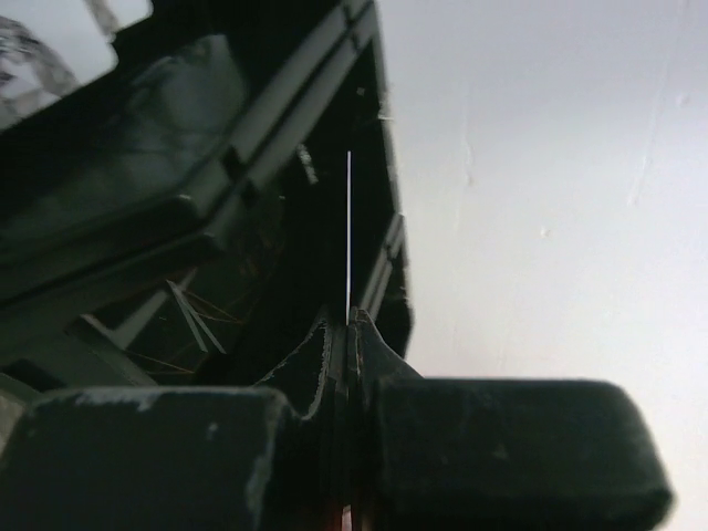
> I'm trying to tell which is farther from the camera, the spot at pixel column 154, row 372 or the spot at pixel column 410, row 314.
The spot at pixel column 410, row 314.
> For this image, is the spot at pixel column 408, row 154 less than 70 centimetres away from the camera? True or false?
True.
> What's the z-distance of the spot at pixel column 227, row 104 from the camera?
Roughly 11.3 centimetres.
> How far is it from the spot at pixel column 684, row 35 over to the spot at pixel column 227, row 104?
Roughly 32.4 centimetres.
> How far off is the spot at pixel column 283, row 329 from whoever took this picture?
Roughly 21.2 centimetres.
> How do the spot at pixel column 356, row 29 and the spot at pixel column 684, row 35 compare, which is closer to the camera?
The spot at pixel column 356, row 29.
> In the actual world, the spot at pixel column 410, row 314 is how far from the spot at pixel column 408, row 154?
Roughly 13.8 centimetres.
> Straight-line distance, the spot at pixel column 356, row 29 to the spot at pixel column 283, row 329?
Roughly 13.4 centimetres.
